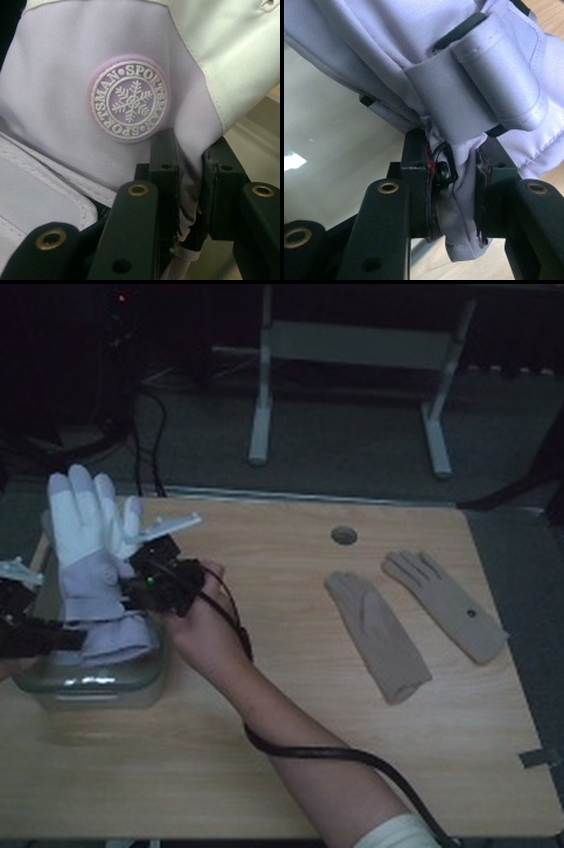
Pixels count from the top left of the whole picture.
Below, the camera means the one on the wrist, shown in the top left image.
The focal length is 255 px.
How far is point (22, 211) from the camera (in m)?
0.087
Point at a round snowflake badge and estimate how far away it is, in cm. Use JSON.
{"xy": [130, 98], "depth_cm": 9.2}
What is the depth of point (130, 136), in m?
0.096
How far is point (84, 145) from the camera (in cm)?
9.6
